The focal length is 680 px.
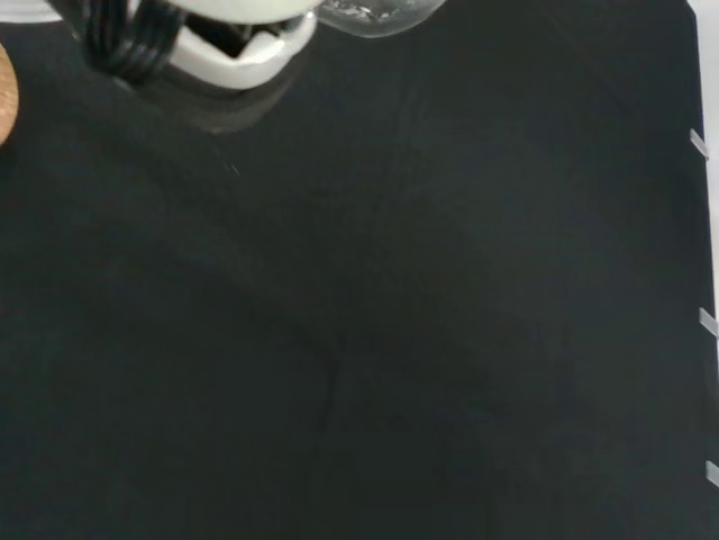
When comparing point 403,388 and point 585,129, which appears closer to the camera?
point 403,388

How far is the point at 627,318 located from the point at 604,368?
0.238 feet

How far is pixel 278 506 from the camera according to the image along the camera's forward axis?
339 millimetres

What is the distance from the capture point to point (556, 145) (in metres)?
0.620

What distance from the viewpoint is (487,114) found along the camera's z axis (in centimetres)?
55.5

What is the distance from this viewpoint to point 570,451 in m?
0.518

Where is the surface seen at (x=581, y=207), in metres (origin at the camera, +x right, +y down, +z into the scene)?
(0.197, -0.057, 0.623)

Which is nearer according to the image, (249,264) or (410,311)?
(249,264)

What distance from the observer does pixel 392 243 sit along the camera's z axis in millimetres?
442

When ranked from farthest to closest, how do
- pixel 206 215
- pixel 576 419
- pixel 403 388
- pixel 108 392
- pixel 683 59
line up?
pixel 683 59, pixel 576 419, pixel 403 388, pixel 206 215, pixel 108 392

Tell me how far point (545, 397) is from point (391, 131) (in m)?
0.228

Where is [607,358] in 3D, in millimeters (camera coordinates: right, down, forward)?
(208, 74, 589)

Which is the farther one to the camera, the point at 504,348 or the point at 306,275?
the point at 504,348

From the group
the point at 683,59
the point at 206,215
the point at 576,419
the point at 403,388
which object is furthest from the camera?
the point at 683,59

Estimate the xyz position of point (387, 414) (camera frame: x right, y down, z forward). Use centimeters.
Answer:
(1.4, 8.4, 40.2)

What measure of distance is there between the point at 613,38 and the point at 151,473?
687mm

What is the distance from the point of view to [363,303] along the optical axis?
0.412 m

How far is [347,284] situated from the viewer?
40.7 centimetres

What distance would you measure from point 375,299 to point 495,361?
0.117m

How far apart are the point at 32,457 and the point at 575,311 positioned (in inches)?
17.03

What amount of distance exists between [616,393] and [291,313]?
13.38 inches

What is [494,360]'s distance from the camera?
48.5 centimetres

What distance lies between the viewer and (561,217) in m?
0.595
